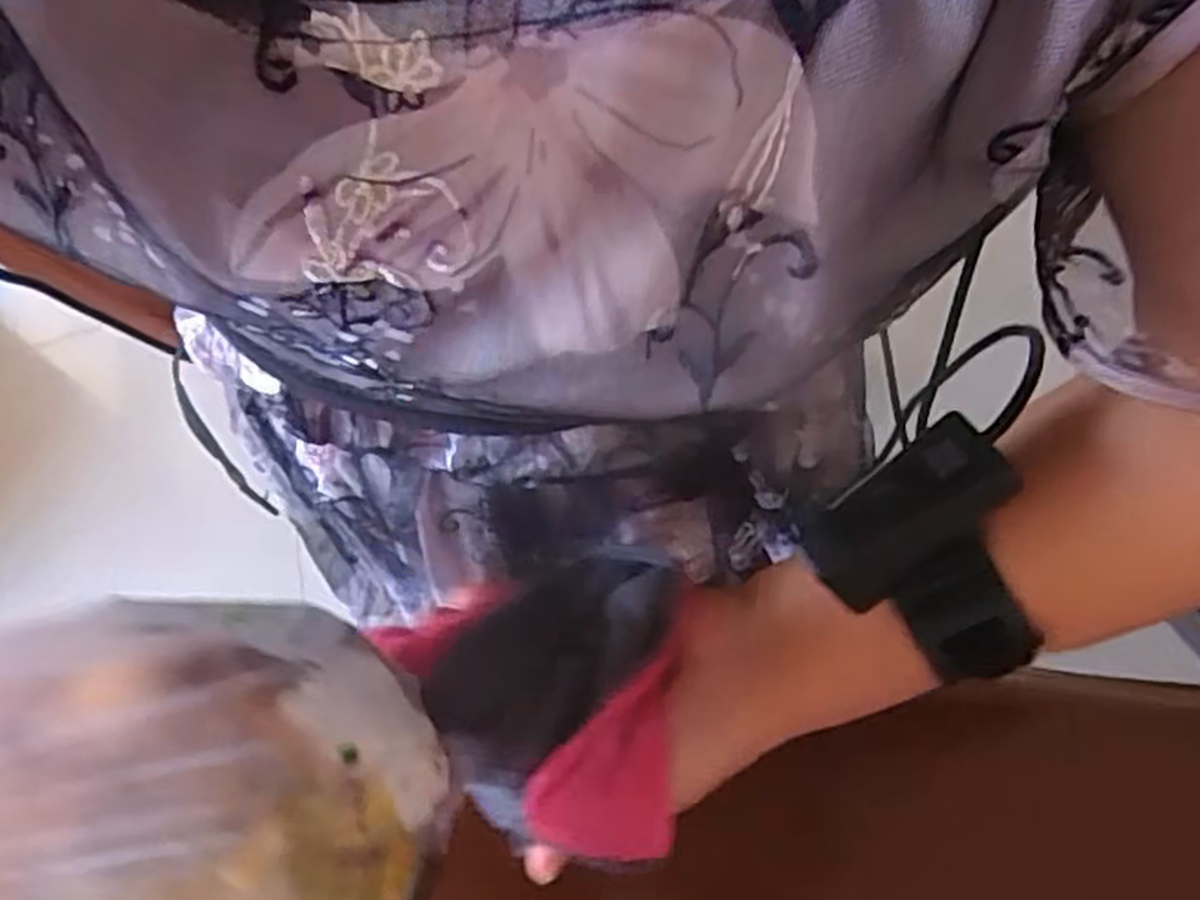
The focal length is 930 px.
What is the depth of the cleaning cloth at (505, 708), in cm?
36.0
